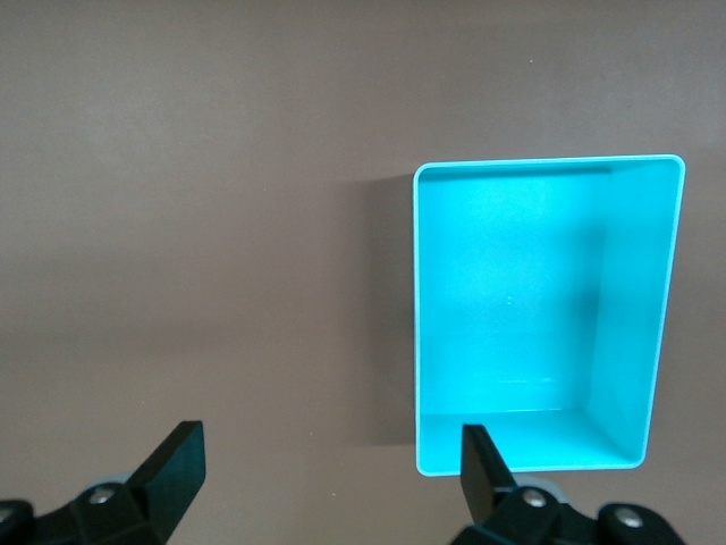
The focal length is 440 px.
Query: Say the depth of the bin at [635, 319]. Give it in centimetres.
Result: 46
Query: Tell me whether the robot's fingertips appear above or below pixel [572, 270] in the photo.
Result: below
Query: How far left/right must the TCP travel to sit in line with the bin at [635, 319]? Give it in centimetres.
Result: right: 30
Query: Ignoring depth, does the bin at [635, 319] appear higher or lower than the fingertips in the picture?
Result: higher
